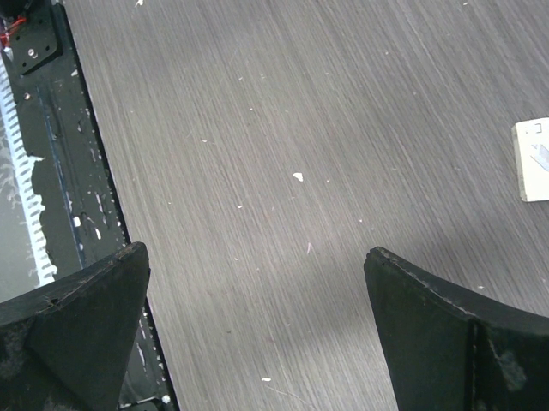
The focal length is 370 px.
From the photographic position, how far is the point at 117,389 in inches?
4.61

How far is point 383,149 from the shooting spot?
318 millimetres

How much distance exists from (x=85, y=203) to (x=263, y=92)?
0.235m

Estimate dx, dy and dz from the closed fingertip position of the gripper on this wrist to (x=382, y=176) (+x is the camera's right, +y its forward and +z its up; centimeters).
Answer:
(9.8, 16.8, 4.4)

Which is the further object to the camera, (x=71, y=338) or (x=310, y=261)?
(x=310, y=261)

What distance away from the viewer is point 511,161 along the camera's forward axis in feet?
0.947

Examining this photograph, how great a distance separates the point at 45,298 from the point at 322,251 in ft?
0.847

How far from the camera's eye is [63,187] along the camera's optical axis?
0.420 meters

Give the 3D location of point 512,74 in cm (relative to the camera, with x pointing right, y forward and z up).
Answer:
(18.6, 29.4, 10.2)

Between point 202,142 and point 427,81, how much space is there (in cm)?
21.3

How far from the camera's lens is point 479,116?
298 millimetres

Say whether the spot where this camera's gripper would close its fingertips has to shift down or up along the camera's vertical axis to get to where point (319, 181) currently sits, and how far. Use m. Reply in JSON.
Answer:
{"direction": "up", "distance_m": 0.042}

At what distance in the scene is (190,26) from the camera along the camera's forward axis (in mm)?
391

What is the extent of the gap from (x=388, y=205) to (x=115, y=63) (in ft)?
1.106

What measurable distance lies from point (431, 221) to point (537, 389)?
0.257m

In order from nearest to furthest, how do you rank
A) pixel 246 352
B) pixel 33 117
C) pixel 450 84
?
pixel 450 84 → pixel 246 352 → pixel 33 117

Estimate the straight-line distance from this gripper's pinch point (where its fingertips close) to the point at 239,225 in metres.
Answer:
0.204

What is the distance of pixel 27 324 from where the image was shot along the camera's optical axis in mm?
72

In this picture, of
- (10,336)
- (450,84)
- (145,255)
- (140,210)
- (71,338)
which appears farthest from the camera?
(140,210)

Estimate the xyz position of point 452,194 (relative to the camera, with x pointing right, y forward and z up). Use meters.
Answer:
(0.142, 0.299, 0.008)

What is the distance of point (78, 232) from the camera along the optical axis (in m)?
0.408

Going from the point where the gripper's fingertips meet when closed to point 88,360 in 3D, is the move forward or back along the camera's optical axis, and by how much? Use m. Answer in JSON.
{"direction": "back", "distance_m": 0.052}

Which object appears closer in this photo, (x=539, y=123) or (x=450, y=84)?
(x=539, y=123)

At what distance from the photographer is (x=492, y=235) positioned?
287mm

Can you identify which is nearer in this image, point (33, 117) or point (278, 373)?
point (278, 373)

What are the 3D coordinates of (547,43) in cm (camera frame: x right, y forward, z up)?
(20.9, 28.9, 12.4)

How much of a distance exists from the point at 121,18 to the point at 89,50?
2.14 inches
